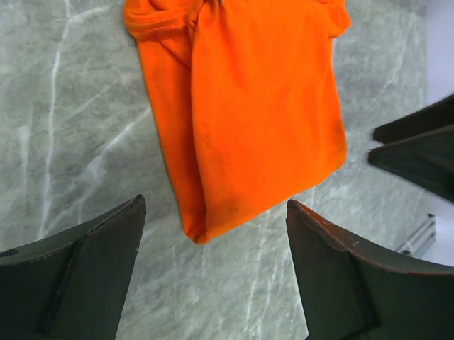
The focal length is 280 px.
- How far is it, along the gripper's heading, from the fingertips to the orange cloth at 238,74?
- 0.101 meters along the approach axis.
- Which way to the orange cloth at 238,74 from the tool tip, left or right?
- Right, I think.
